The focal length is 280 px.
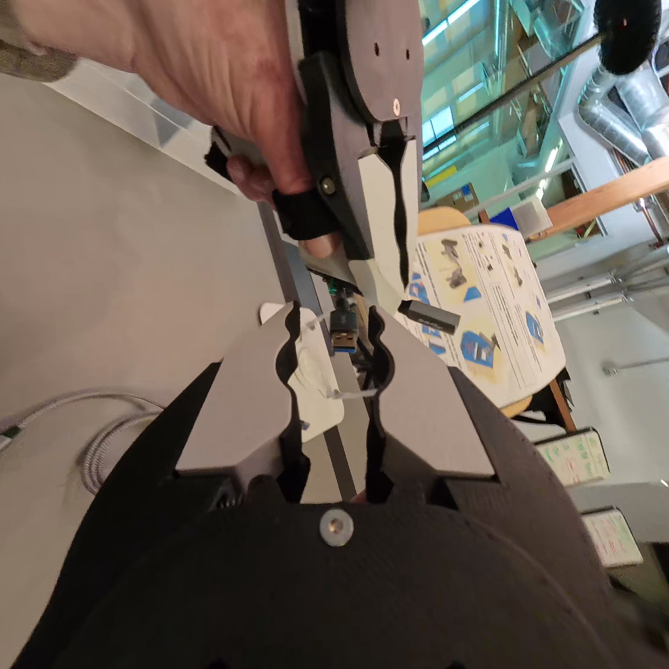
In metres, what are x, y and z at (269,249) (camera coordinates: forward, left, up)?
(0.525, 0.121, 0.159)

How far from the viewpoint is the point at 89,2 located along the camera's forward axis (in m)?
0.10

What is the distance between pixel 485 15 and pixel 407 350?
25.005 feet

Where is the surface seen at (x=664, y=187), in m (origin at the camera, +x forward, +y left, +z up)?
(1.923, -2.262, 1.006)

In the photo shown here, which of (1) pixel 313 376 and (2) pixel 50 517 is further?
(1) pixel 313 376

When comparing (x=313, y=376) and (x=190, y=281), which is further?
(x=313, y=376)

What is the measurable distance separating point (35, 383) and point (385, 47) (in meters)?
0.30

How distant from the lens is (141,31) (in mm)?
109

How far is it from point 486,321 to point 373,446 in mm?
317

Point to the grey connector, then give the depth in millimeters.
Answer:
[429,316], 163 millimeters

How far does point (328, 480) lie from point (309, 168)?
44.7 cm

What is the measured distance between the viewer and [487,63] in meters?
4.88

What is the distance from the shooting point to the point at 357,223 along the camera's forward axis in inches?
4.56

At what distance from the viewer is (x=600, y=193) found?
2.04 meters

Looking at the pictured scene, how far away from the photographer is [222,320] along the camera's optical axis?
37.6 cm

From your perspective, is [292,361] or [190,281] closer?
[292,361]

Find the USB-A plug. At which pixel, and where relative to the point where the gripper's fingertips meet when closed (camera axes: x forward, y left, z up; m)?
(344, 329), offset (-0.001, -0.005, -0.012)

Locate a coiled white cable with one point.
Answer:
(94, 456)

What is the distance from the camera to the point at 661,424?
128.46 inches

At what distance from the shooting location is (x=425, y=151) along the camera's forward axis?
159.8 cm

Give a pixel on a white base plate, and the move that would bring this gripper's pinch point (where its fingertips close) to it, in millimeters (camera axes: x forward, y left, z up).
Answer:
[315,380], offset (336, 34, -95)

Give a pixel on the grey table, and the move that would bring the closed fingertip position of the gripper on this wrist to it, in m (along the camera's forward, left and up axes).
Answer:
(108,271), offset (0.125, 0.223, 0.047)
